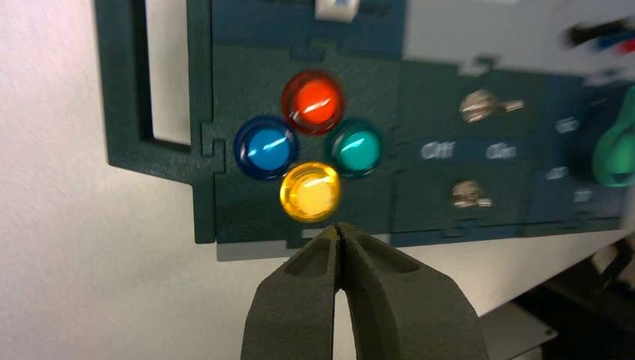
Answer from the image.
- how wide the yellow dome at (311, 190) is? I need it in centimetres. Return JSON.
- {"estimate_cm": 3.3}
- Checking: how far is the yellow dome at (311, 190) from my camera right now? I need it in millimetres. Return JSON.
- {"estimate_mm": 170}
